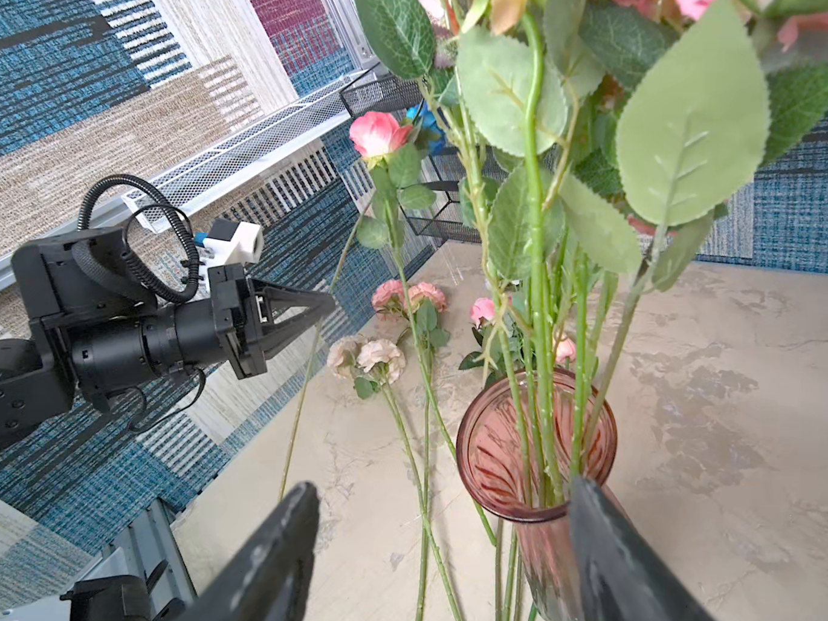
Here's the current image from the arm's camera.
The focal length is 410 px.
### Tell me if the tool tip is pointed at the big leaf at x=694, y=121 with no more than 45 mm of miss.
no

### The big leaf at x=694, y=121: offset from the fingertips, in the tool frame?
78 mm to the right, 72 mm up and 74 mm forward

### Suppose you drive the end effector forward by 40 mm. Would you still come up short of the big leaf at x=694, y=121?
yes

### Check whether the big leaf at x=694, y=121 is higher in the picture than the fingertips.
yes

